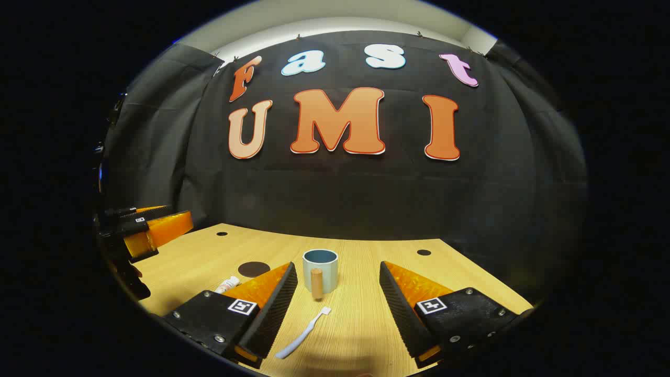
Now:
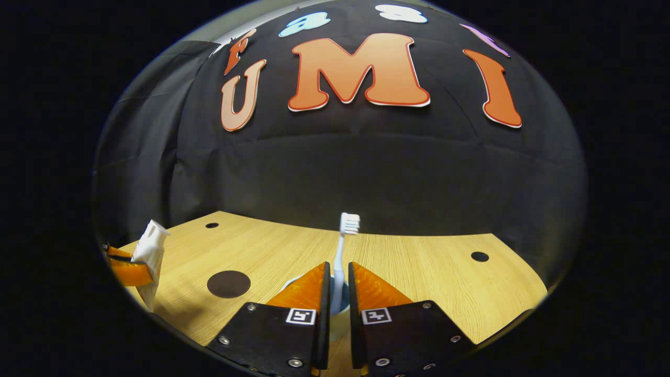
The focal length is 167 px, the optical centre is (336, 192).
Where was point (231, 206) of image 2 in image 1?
[233, 219]
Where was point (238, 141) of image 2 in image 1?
[245, 167]
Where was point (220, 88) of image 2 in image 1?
[226, 114]
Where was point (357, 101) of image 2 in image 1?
[337, 150]
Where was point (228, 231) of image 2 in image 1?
[237, 238]
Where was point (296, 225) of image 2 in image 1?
[290, 235]
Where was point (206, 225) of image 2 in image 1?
[217, 233]
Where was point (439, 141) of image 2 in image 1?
[390, 176]
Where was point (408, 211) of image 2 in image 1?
[370, 223]
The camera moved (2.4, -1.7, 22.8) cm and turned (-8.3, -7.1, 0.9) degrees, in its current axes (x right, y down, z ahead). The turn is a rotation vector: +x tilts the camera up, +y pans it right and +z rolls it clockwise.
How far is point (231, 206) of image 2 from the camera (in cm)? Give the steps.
Match in image 1: (233, 219)
Lens distortion: too large to triangulate
Depth ≈ 68.3 cm
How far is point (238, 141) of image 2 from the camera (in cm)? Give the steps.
Match in image 1: (245, 167)
Lens distortion: too large to triangulate
Depth ≈ 54.0 cm
